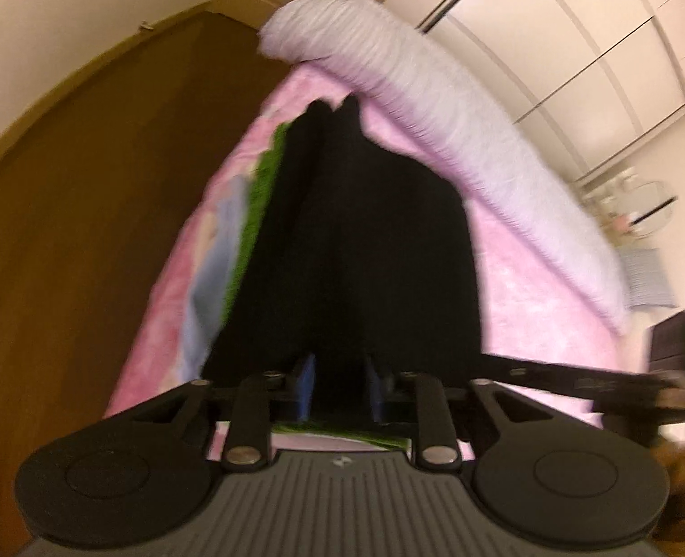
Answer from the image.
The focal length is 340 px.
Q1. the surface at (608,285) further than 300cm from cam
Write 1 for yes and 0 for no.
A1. 0

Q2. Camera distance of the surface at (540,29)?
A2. 127cm

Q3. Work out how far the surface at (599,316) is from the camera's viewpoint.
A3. 122cm

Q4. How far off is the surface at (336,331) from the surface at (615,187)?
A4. 265cm

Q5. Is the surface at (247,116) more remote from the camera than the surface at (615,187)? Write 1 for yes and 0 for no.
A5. 0

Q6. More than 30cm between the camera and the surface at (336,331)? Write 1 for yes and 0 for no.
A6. 0

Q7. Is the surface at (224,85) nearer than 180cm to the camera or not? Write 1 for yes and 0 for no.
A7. 1

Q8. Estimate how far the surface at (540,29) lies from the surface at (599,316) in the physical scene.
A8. 162cm

